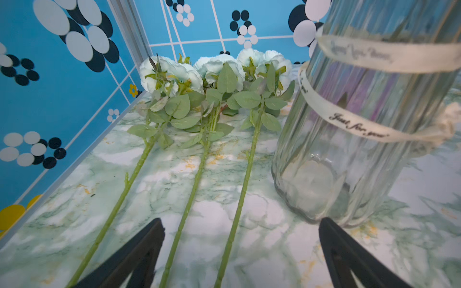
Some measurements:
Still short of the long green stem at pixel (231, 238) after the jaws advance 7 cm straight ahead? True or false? false
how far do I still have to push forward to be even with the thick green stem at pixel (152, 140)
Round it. about 14 cm
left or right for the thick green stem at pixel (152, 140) left
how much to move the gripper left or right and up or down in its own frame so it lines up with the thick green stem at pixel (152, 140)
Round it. left: 12 cm; down: 2 cm
